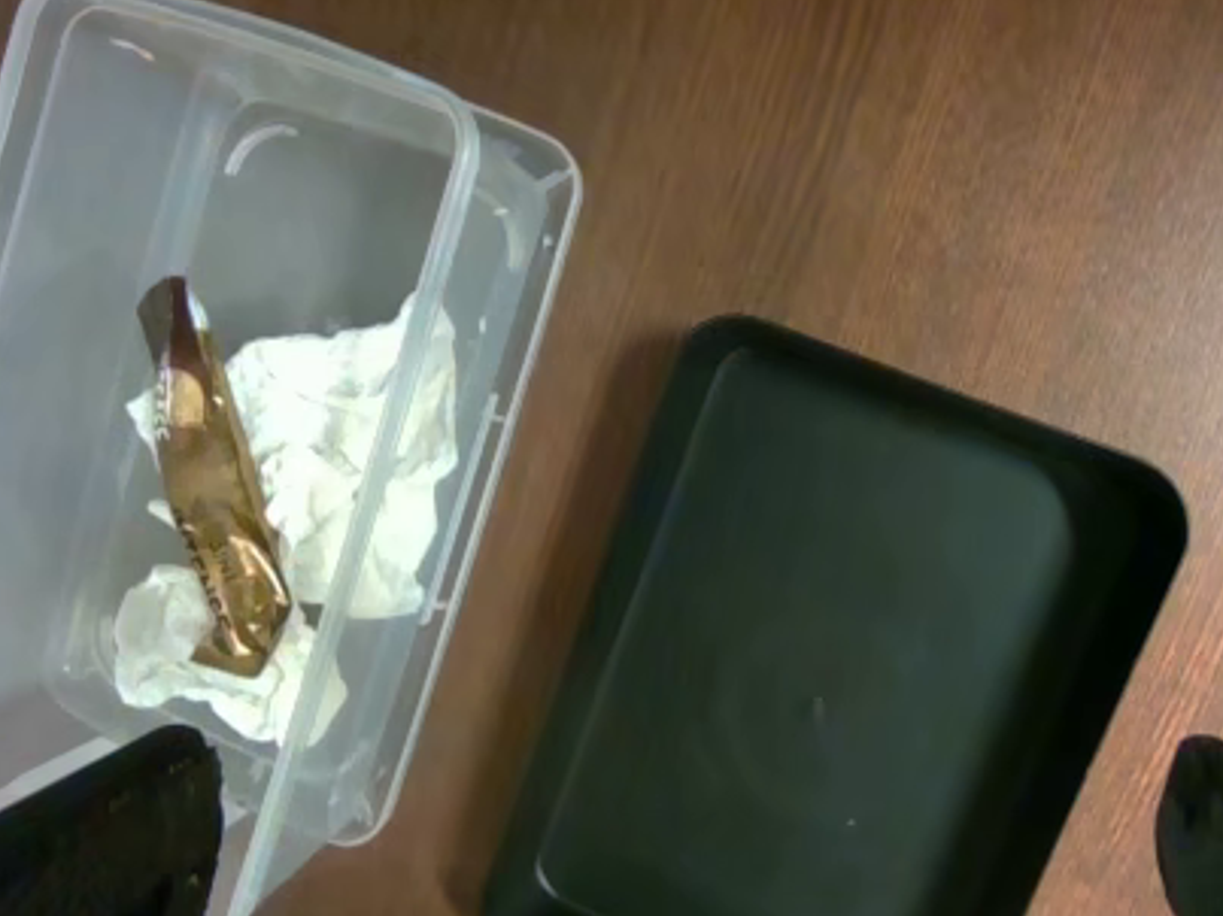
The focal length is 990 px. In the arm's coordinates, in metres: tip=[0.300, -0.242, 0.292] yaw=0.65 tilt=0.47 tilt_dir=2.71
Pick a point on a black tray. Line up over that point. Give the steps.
Black tray: pixel (890, 565)
Spot straight below the gripper: (864, 502)
Gap right in the image ≈ 0.010 m
Gap up in the image ≈ -0.024 m
Image right, in the arm's axes = (cos(yaw), sin(yaw)) = (cos(0.65), sin(0.65)) = (0.796, 0.605)
Image up, in the arm's axes = (-sin(yaw), cos(yaw)) = (-0.605, 0.796)
Move = gap right × image right + gap up × image up = 0.010 × (0.796, 0.605) + (-0.024) × (-0.605, 0.796) = (0.022, -0.013) m
Goal = tip + move = (0.300, -0.242) + (0.022, -0.013) = (0.322, -0.255) m
Length of the move = √(0.022² + (-0.013)²) = 0.026 m
Lined up before the move (within 0.02 m)? 0.026 ≥ 0.02, so no
